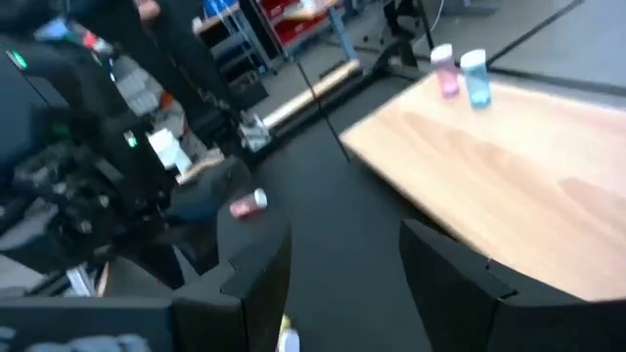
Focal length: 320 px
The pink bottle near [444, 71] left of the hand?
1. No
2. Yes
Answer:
1
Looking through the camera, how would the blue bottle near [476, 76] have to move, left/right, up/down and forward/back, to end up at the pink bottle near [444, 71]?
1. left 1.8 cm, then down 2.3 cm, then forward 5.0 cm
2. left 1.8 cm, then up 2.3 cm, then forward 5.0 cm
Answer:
2
